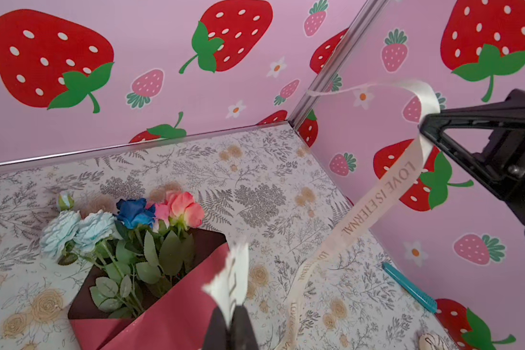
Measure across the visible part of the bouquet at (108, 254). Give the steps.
Actual span ≈ 23.3 cm
Edge pixels: (48, 256), (195, 253)
Span in pixels = √((195 - 48)² + (256 - 253)²) = 147 px
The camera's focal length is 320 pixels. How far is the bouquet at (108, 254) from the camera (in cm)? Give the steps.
Depth = focal length · actual span / span in pixels = 320 · 23.3 / 147 = 50.7 cm
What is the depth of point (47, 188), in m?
0.577
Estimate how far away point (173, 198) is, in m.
0.612
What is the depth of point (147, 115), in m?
0.703
